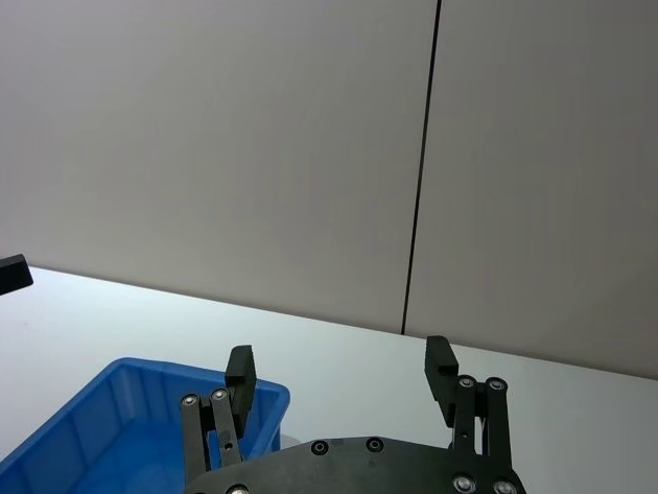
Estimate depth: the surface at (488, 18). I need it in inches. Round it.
16 in
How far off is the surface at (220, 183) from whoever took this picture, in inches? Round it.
23 in
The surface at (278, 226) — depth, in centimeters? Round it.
57 cm
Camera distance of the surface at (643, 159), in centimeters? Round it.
41 cm
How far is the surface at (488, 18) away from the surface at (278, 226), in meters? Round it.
0.35 m
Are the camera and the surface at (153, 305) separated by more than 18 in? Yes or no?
yes
